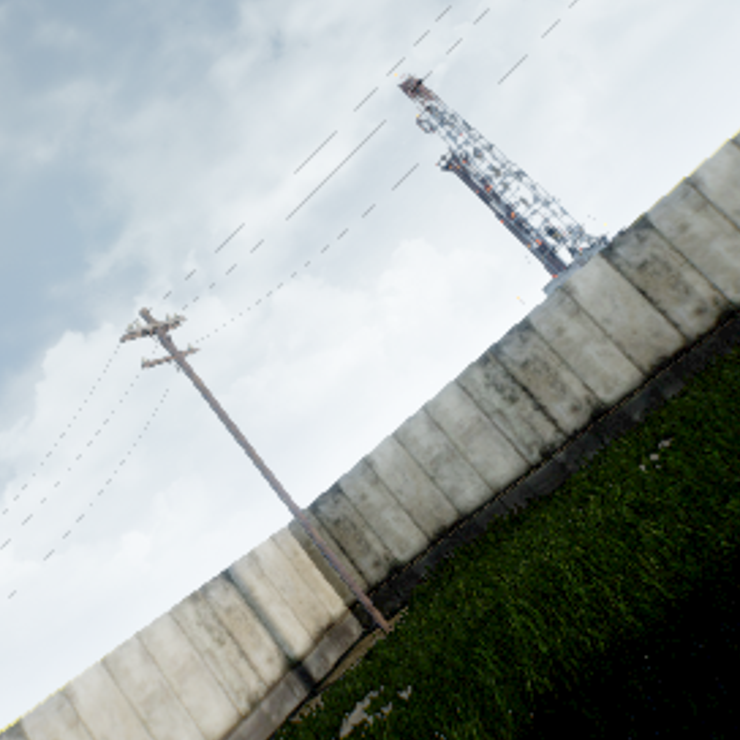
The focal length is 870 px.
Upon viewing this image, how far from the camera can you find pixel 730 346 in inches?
807

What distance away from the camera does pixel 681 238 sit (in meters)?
20.4

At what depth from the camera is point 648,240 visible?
20702mm

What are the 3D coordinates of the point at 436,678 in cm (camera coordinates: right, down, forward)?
(86, 429, 1313)

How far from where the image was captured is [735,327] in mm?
20376

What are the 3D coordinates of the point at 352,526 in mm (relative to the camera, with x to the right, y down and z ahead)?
(-618, 4301, 25476)

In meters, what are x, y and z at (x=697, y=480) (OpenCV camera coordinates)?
(4.24, 1.36, 12.31)

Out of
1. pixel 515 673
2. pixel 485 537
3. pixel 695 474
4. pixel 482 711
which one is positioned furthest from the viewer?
pixel 485 537

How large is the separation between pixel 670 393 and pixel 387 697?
10.1m

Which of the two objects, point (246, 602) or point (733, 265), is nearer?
point (733, 265)

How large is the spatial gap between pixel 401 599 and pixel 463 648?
12548 millimetres

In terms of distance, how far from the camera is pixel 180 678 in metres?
20.3

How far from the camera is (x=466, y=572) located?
65.6 feet

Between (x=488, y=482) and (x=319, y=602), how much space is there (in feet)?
19.8

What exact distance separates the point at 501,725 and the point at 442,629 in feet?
24.2

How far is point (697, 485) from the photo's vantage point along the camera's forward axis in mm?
11488

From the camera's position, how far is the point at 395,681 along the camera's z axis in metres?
15.6

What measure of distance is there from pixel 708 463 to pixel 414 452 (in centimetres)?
1193

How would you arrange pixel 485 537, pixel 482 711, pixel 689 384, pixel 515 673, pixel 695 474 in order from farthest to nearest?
pixel 485 537, pixel 689 384, pixel 695 474, pixel 515 673, pixel 482 711

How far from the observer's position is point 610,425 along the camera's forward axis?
2195 cm

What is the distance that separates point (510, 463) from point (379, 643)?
603 cm

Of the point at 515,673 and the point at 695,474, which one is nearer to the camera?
the point at 515,673
